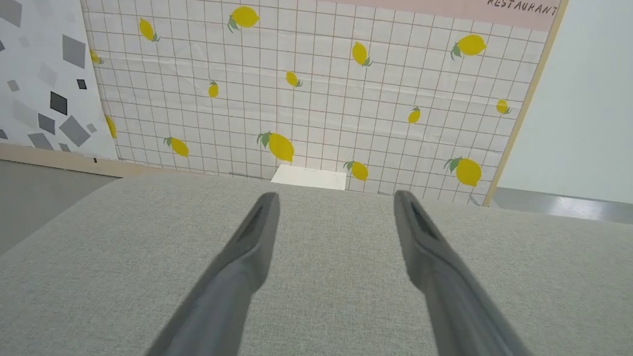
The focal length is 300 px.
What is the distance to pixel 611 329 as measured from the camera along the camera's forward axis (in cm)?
22.9

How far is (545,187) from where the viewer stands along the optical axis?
3.494 feet

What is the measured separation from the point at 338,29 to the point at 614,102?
3.115 ft

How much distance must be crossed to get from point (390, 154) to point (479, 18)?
40.9cm

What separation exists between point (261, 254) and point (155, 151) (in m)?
1.039

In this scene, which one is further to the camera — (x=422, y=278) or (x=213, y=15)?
(x=213, y=15)

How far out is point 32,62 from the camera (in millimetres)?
878

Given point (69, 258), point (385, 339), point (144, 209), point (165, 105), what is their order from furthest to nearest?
point (165, 105) > point (144, 209) > point (69, 258) > point (385, 339)

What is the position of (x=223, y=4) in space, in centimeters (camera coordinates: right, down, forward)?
(-23.7, -44.3, 74.7)

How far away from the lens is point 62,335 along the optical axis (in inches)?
8.14

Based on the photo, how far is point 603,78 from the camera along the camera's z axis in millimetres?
872

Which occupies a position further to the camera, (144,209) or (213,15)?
(213,15)

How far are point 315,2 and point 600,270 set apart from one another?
75.2 cm

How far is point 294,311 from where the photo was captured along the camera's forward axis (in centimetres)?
23.2

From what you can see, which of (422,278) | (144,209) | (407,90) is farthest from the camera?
(407,90)

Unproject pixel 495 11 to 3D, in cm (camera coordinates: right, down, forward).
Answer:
(43.5, -40.5, 68.6)

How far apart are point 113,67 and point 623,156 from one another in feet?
5.631

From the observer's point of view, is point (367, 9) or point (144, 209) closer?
point (144, 209)

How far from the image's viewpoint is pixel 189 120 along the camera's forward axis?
2.997 feet

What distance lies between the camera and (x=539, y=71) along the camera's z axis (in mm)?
728

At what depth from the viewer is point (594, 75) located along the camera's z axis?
0.872 meters

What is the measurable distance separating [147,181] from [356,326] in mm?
354

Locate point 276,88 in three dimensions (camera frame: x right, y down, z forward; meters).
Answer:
(-0.112, -0.255, 0.833)
